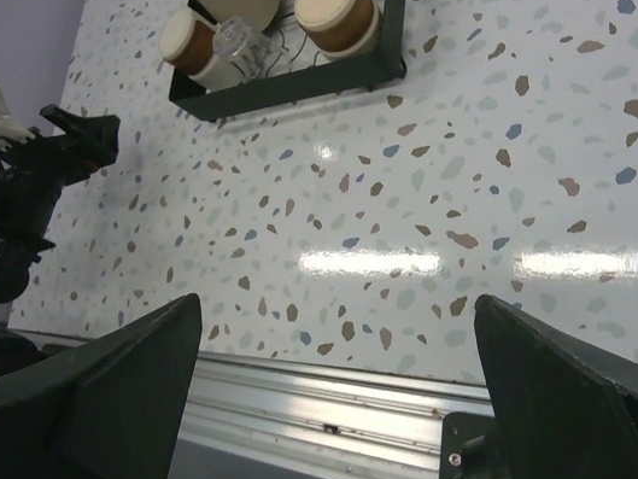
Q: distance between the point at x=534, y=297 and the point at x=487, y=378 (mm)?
275
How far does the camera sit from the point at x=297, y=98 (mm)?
535
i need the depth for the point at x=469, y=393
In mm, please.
385
